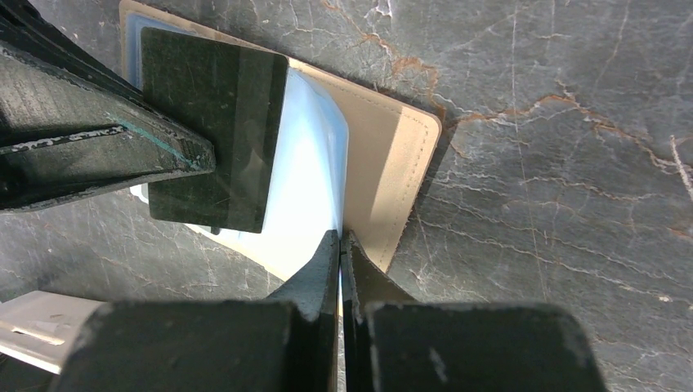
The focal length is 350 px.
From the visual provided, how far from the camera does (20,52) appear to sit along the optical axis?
111mm

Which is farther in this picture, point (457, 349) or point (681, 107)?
point (681, 107)

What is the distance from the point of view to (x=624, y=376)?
12.3 cm

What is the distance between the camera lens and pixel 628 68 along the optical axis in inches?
3.76

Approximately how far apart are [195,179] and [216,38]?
62mm

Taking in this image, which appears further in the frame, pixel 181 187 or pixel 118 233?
pixel 118 233

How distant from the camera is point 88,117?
129mm

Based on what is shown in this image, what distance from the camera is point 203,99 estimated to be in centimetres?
14.3

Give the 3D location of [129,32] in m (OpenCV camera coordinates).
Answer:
(-0.108, -0.083, 0.176)

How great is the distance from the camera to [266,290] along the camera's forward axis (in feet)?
0.635

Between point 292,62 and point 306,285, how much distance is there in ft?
0.301

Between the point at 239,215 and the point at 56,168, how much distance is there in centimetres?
7.2

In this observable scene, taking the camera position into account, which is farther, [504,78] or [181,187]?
[181,187]

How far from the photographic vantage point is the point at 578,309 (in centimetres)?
12.2

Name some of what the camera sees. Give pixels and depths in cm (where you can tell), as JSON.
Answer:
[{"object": "thin clear sleeve", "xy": [306, 180]}, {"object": "flat black card", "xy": [220, 123], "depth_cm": 14.8}]

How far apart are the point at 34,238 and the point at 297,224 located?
298 millimetres

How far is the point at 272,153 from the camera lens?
0.510ft

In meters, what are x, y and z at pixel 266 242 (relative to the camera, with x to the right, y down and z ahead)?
(-0.040, 0.023, 0.180)
